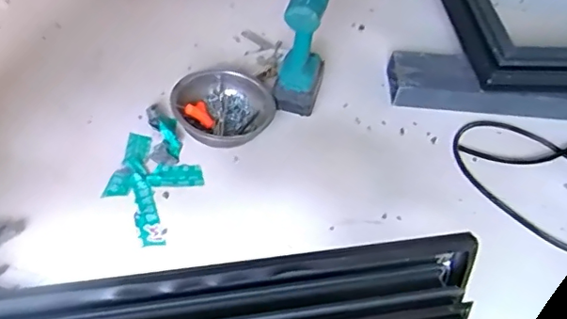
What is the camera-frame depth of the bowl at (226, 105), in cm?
98.1
